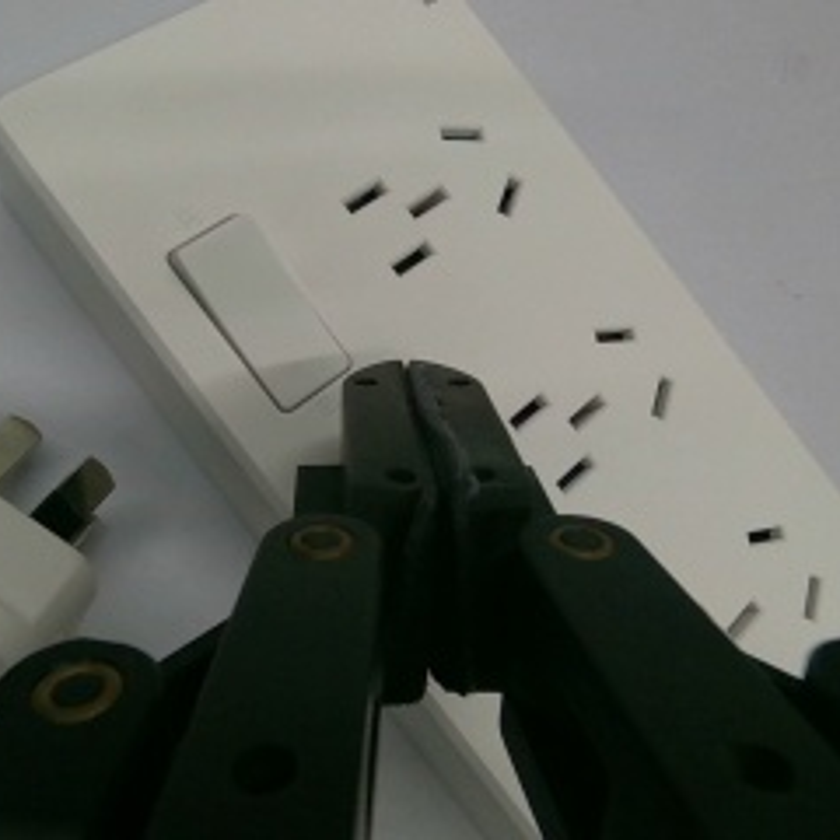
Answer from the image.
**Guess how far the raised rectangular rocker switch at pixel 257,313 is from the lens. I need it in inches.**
The range from the camera to the raised rectangular rocker switch at pixel 257,313 is 4.5 inches.

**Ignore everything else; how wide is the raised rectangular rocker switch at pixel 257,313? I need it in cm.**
The raised rectangular rocker switch at pixel 257,313 has a width of 1.4 centimetres.

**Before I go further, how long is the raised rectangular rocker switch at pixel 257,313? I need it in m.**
Lengthwise, the raised rectangular rocker switch at pixel 257,313 comes in at around 0.029 metres.

